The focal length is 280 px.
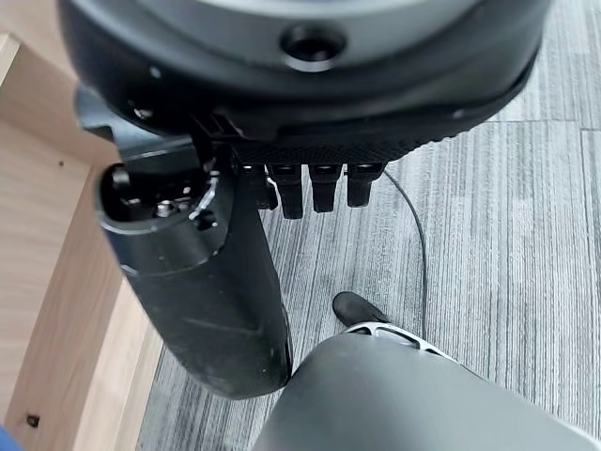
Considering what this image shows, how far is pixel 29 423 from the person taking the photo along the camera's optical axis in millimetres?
403

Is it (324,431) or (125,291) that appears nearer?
(324,431)

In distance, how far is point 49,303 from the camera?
1.513ft

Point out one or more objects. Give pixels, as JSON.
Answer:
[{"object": "carpet", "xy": [488, 215]}]

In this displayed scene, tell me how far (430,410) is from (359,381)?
2.1 cm

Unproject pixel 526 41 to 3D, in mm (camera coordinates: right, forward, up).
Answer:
(39, 49, 33)

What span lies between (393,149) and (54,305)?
1.905ft

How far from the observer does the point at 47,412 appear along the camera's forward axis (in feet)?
1.310

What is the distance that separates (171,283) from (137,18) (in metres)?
0.049

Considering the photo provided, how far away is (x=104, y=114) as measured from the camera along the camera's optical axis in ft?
0.180

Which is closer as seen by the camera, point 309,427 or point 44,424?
point 309,427

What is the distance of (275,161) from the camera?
69 millimetres

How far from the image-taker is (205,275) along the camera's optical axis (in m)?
0.064

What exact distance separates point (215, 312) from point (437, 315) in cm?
55.2

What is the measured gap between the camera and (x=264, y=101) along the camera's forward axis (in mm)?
50

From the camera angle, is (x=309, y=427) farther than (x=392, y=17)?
Yes

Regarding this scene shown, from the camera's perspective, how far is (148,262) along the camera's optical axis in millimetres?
60

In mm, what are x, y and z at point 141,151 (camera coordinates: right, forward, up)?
(-31, 56, 16)
